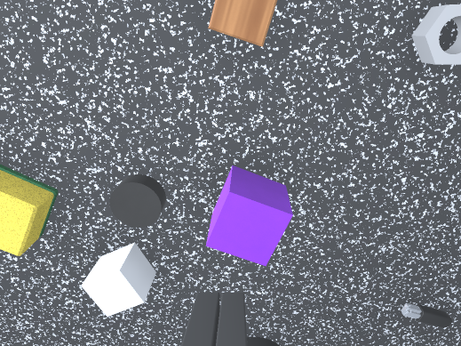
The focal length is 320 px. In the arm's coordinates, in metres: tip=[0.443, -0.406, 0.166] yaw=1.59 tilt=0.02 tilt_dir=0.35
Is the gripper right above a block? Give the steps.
Block: at (243, 5)
Where the gripper would land: (236, 155)
Error right in the picture ~ 0.007 m
Error up in the picture ~ 0.114 m
Picture right, in the arm's axes = (cos(yaw), sin(yaw)) = (cos(1.59), sin(1.59)) = (-0.019, 1.000)
Picture up, in the arm's axes = (-sin(yaw), cos(yaw)) = (-1.000, -0.019)
Move = error right * picture right + error up * picture up = 0.007 * (-0.019, 1.000) + 0.114 * (-1.000, -0.019) = (-0.114, 0.005) m
Target = tip + move = (0.443, -0.406) + (-0.114, 0.005) = (0.329, -0.401) m
Distance to move = sqrt((-0.114)**2 + 0.005**2) = 0.114 m
Lined up (within 0.02 m)? 0.114 >= 0.02, so no
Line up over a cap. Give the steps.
Cap: at (138, 200)
Where the gripper would land: (236, 155)
Error right in the picture ~ -0.084 m
Error up in the picture ~ -0.035 m
Picture right, in the arm's axes = (cos(yaw), sin(yaw)) = (cos(1.59), sin(1.59)) = (-0.019, 1.000)
Picture up, in the arm's axes = (-sin(yaw), cos(yaw)) = (-1.000, -0.019)
Move = error right * picture right + error up * picture up = -0.084 * (-0.019, 1.000) + (-0.035) * (-1.000, -0.019) = (0.037, -0.083) m
Target = tip + move = (0.443, -0.406) + (0.037, -0.083) = (0.480, -0.489) m
Distance to move = sqrt(0.037**2 + (-0.083)**2) = 0.091 m
Lined up before moving (within 0.02 m)? 0.091 >= 0.02, so no
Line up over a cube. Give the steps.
Cube: at (250, 216)
Where the gripper would land: (236, 155)
Error right in the picture ~ 0.011 m
Error up in the picture ~ -0.029 m
Picture right, in the arm's axes = (cos(yaw), sin(yaw)) = (cos(1.59), sin(1.59)) = (-0.019, 1.000)
Picture up, in the arm's axes = (-sin(yaw), cos(yaw)) = (-1.000, -0.019)
Move = error right * picture right + error up * picture up = 0.011 * (-0.019, 1.000) + (-0.029) * (-1.000, -0.019) = (0.029, 0.012) m
Target = tip + move = (0.443, -0.406) + (0.029, 0.012) = (0.472, -0.394) m
Distance to move = sqrt(0.029**2 + 0.012**2) = 0.031 m
Lined up before moving (within 0.02 m)? 0.031 >= 0.02, so no
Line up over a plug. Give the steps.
Plug: at (427, 315)
Where the gripper would land: (236, 155)
Error right in the picture ~ 0.196 m
Error up in the picture ~ -0.168 m
Picture right, in the arm's axes = (cos(yaw), sin(yaw)) = (cos(1.59), sin(1.59)) = (-0.019, 1.000)
Picture up, in the arm's axes = (-sin(yaw), cos(yaw)) = (-1.000, -0.019)
Move = error right * picture right + error up * picture up = 0.196 * (-0.019, 1.000) + (-0.168) * (-1.000, -0.019) = (0.164, 0.199) m
Target = tip + move = (0.443, -0.406) + (0.164, 0.199) = (0.607, -0.207) m
Distance to move = sqrt(0.164**2 + 0.199**2) = 0.258 m
Lined up before moving (within 0.02 m)? 0.258 >= 0.02, so no
